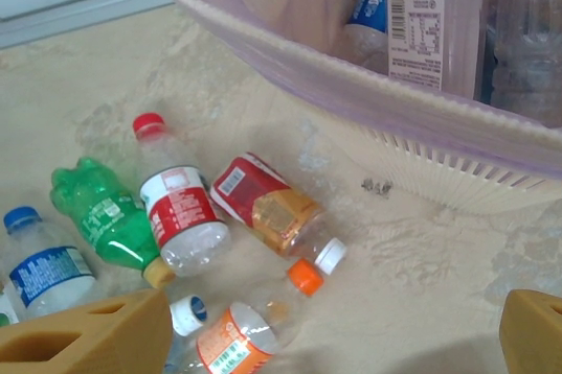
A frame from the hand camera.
If a robot misplaced the white-labelled bottle at pixel (262, 324) onto the blue-capped bottle at pixel (47, 275)'s location, which direction in the image fixes it, right or left? Answer: right
Taking x as the pixel column, increasing rightward, which object would argmin over x return: the blue-capped bottle at pixel (47, 275) or the white-labelled bottle at pixel (262, 324)? Answer: the blue-capped bottle
